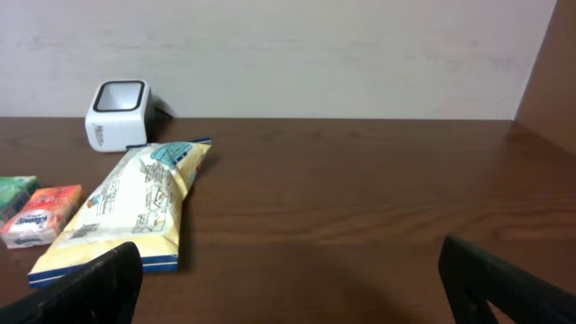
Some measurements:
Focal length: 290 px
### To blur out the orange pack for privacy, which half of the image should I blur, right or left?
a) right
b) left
b

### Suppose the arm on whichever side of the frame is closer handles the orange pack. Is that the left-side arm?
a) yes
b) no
a

